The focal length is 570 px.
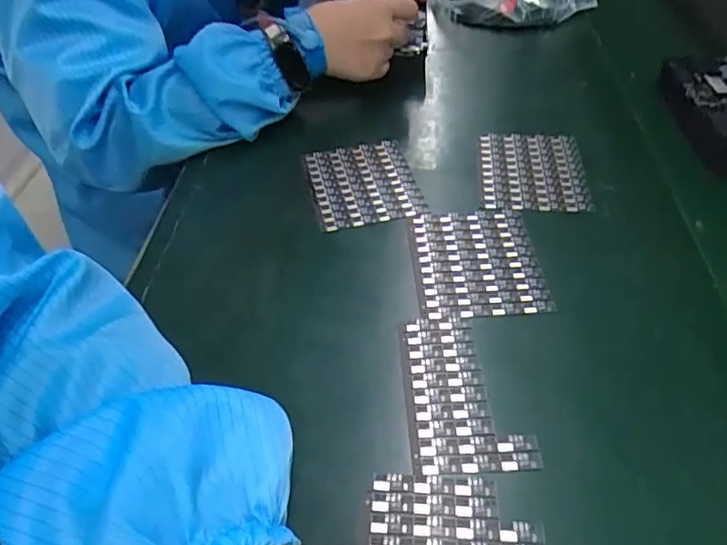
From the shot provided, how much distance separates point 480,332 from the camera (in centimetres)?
35.0

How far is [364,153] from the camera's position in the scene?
0.481m

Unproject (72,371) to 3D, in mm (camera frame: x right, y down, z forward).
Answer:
(-133, 45, 261)

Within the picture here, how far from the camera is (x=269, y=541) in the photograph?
0.223 m

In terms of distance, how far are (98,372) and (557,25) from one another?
68.7 cm

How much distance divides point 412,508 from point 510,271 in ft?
0.567

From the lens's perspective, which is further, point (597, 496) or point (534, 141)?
point (534, 141)

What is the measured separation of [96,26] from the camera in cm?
47.6

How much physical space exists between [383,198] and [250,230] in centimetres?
10.5

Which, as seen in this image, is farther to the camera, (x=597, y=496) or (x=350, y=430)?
(x=350, y=430)

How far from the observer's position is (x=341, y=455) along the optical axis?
0.988 feet

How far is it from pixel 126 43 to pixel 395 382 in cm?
38.0

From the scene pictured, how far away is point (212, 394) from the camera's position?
0.262 meters

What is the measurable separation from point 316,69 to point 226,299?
261 mm

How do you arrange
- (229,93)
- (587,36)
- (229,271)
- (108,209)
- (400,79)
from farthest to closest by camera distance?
(587,36)
(108,209)
(400,79)
(229,93)
(229,271)

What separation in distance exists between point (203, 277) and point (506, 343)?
20.6cm

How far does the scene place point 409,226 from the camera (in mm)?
426

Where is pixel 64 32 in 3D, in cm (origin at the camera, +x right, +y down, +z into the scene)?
(-24.2, -19.4, 46.1)

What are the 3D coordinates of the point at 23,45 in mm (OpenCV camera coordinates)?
(-279, -186, 468)

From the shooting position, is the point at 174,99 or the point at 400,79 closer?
the point at 174,99

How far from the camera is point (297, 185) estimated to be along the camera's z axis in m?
0.461

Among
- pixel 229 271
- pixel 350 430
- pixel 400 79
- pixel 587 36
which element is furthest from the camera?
pixel 587 36

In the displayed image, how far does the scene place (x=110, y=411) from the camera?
24.2 centimetres
